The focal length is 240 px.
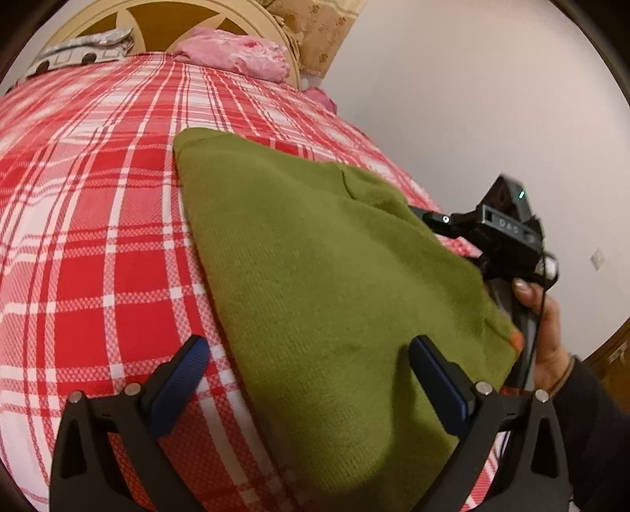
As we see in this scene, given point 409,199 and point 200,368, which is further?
point 409,199

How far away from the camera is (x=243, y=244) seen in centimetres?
12.4

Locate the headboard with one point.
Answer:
[252, 12]

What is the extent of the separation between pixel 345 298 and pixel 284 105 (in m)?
0.623

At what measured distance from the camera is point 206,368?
10.2 centimetres

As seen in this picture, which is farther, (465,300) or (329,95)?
(329,95)

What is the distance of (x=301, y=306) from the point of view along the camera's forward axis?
0.354 ft

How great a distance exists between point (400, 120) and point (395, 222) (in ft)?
5.764

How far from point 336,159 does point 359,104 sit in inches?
72.66

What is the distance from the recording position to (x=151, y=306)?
0.108 metres

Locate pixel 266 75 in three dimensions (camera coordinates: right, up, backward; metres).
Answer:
(-0.188, 0.871, -0.806)

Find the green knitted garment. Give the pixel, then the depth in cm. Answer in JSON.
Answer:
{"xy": [315, 275], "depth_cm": 11.7}

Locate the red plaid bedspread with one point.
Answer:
(91, 252)

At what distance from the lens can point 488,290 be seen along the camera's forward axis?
0.591 ft

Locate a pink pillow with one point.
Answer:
[236, 54]

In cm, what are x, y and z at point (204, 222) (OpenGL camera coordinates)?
(-6.5, 3.0, -13.8)

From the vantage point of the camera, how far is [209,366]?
0.106 meters

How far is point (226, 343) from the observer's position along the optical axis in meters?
0.118

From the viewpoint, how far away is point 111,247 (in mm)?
114

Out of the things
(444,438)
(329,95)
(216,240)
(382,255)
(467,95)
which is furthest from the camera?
(329,95)

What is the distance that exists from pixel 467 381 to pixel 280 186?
147 millimetres
